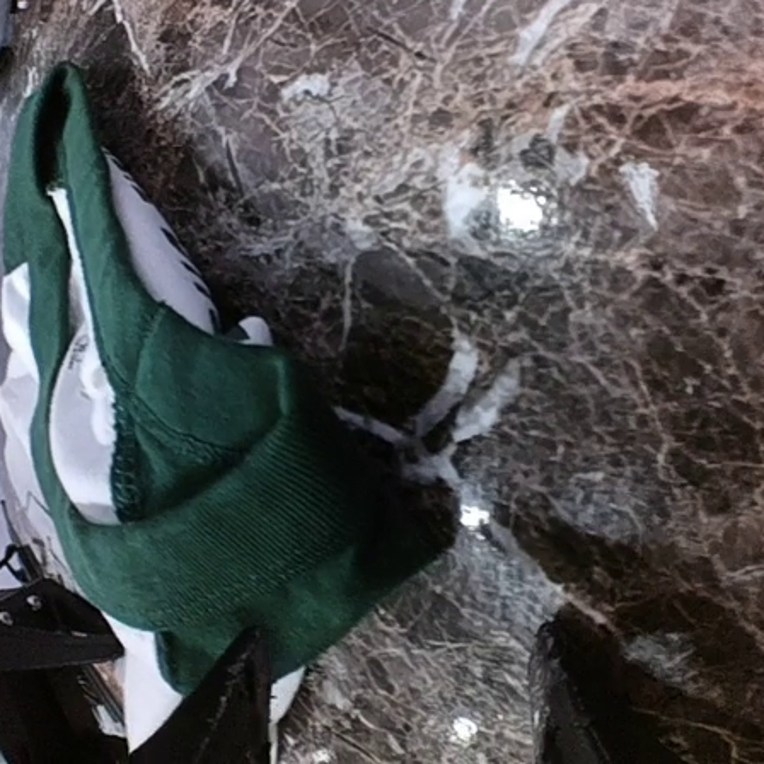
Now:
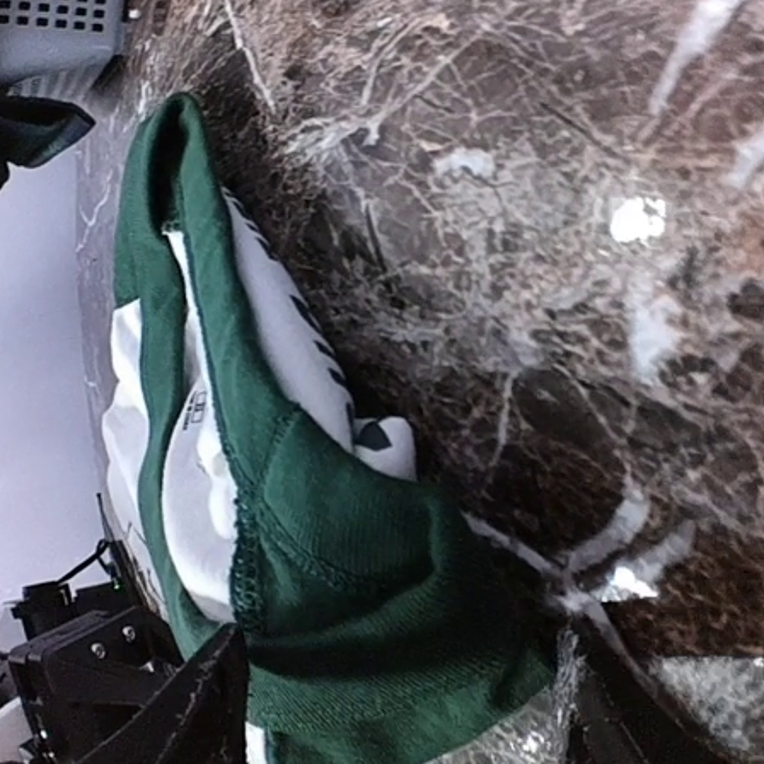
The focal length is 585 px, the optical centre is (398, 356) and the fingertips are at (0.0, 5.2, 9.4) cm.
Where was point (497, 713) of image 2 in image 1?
[365, 581]
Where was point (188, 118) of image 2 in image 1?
[71, 84]
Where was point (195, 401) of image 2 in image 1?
[79, 343]
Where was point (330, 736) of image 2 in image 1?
[215, 631]
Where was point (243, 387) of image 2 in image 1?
[116, 299]
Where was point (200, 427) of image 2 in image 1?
[83, 361]
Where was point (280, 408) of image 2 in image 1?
[147, 306]
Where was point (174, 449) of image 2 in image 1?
[61, 387]
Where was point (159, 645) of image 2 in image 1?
[65, 613]
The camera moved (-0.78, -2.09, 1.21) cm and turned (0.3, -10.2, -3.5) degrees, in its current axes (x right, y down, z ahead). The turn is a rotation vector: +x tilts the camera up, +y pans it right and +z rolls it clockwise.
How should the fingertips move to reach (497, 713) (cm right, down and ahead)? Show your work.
In image 1: (365, 581)
Lens distortion: too large to triangulate
Depth by eye ≈ 9.5 cm
Right of the camera ≈ 1.8 cm
Down from the camera ≈ 6.7 cm
Offset = (right, down, depth) - fingertips = (1.8, 6.7, 9.5) - (0.0, 5.2, 9.4) = (1.8, 1.5, 0.1) cm
Would the fingertips close on that exact spot? maybe
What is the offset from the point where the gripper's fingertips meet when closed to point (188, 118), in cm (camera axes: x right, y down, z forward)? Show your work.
In image 1: (71, 84)
Lens distortion: too large to triangulate
Depth by eye ≈ 17.0 cm
Right of the camera ≈ -6.8 cm
Down from the camera ≈ -7.7 cm
Offset = (right, down, depth) - fingertips = (-6.8, -7.7, 17.0) - (0.0, 5.2, 9.4) = (-6.8, -12.9, 7.6) cm
Would the fingertips close on that exact spot? no
